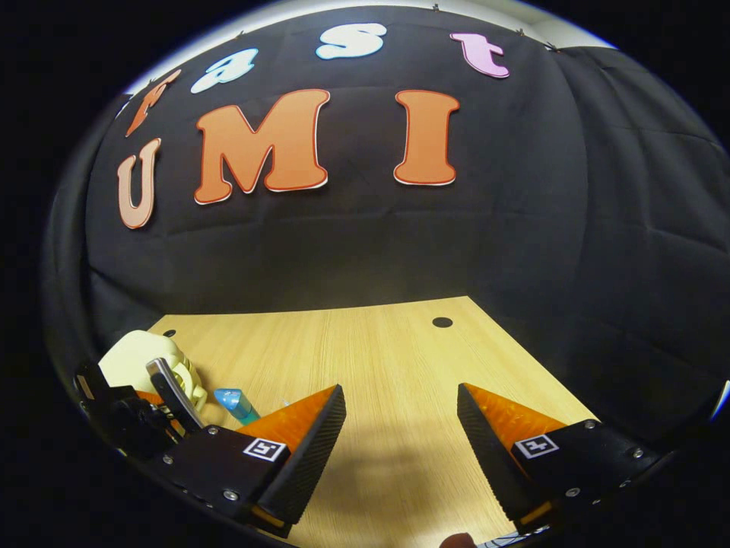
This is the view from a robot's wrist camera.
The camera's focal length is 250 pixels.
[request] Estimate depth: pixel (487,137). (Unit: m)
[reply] The camera is 0.478 meters from pixel (487,137).
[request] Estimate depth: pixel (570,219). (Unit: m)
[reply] The camera is 0.461 meters from pixel (570,219).
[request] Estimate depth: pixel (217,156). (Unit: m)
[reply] The camera is 0.459 meters from pixel (217,156).
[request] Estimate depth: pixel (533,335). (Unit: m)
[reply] The camera is 0.623 meters from pixel (533,335).
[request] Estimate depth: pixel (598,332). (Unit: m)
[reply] The camera is 0.402 meters from pixel (598,332).
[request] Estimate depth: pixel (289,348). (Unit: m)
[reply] The camera is 0.513 meters from pixel (289,348).
